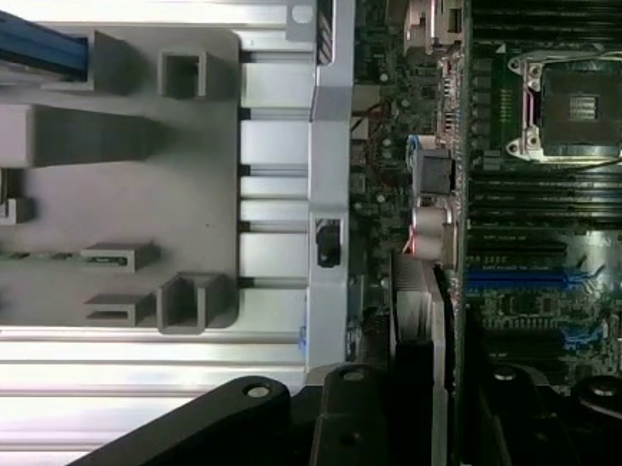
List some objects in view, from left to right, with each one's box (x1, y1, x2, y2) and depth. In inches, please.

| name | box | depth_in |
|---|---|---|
| blue circuit component | [467, 265, 605, 291] | 15.0 |
| blue circuit component | [560, 324, 603, 350] | 14.8 |

